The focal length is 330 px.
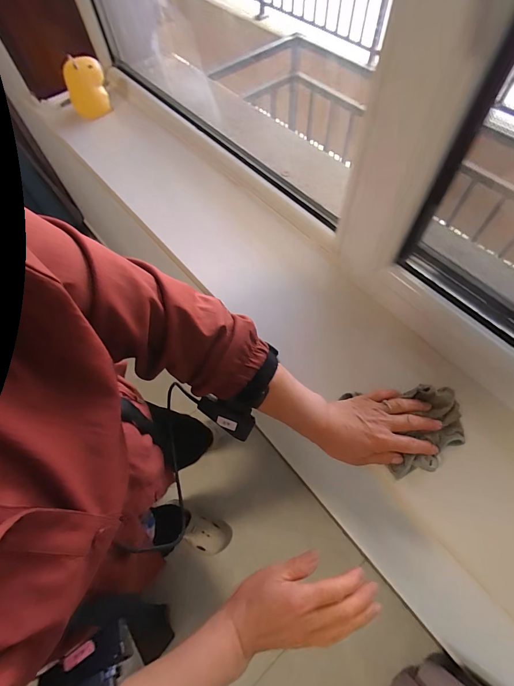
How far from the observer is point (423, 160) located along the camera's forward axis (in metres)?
0.343

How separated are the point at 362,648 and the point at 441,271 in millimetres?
1097

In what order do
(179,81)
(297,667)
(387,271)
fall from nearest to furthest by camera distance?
(387,271)
(179,81)
(297,667)

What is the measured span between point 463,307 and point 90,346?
16.28 inches

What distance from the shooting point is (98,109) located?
2.404ft

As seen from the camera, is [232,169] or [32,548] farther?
[232,169]

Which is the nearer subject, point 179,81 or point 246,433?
point 246,433

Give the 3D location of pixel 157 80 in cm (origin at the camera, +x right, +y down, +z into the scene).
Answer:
(-22.7, -59.5, 74.6)

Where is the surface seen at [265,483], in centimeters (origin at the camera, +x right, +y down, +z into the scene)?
(2.9, 48.9, 113.9)

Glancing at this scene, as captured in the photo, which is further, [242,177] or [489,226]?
[489,226]

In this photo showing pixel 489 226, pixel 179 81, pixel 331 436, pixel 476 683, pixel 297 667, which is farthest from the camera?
pixel 489 226

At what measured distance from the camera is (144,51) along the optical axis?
701mm

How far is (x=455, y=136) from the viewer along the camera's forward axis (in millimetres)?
316

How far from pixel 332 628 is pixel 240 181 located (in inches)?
25.40

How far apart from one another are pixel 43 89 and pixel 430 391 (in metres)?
1.007

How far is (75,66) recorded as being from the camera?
662 millimetres

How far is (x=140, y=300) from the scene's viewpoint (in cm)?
25.7

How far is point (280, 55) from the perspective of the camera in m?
1.323

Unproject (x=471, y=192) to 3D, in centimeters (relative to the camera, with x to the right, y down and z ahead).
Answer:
(73.6, -51.7, 112.5)

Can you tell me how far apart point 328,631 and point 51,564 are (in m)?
0.270

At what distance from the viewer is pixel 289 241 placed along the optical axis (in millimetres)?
569

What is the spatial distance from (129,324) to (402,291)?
0.354 meters

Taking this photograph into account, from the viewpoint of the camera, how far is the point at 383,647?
927 millimetres
